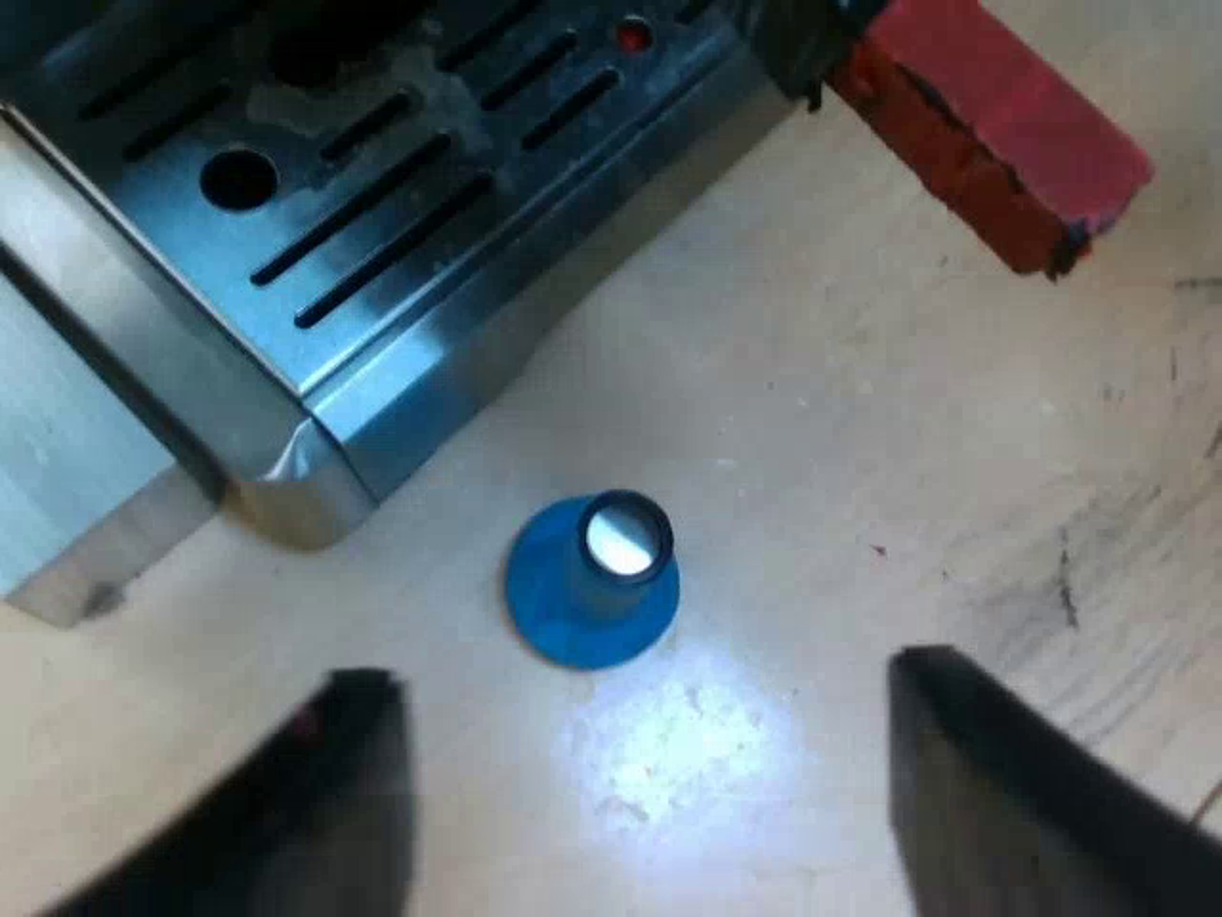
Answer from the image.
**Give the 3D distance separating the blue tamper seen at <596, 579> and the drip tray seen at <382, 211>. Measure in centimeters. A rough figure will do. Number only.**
11

